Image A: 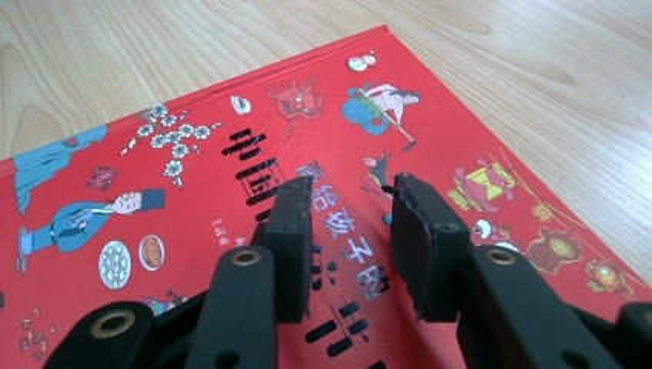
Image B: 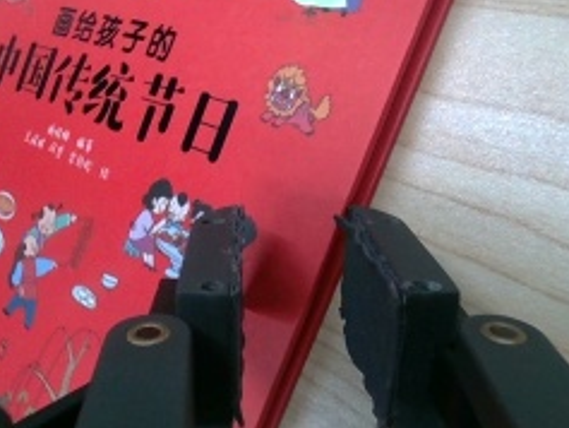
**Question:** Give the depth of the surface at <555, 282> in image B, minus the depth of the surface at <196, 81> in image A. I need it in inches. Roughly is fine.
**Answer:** -3

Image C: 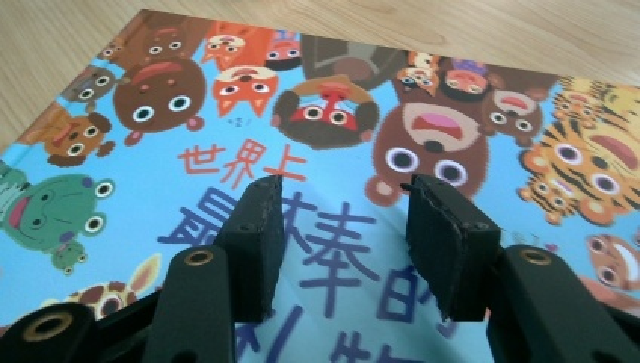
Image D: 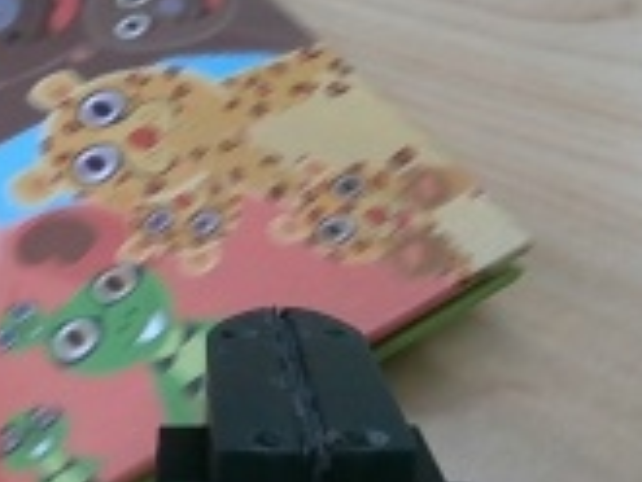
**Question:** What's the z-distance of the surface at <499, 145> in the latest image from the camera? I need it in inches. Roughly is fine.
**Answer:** 7

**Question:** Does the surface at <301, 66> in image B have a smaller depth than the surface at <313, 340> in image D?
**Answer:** no

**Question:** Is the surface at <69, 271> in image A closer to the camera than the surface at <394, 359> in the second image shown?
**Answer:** no

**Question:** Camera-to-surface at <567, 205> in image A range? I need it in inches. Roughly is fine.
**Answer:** 5

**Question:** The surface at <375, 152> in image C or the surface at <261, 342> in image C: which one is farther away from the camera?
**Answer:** surface at <375, 152> in image C

